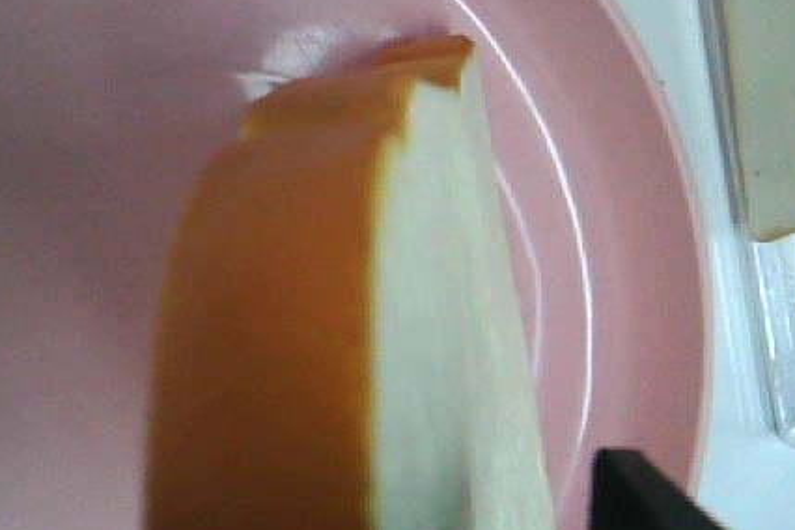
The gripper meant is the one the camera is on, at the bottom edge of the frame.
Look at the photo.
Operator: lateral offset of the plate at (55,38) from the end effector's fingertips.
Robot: Left by 59 millimetres.
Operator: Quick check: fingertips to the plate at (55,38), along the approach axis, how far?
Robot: 53 millimetres.
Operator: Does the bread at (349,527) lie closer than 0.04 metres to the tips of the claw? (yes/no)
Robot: No.
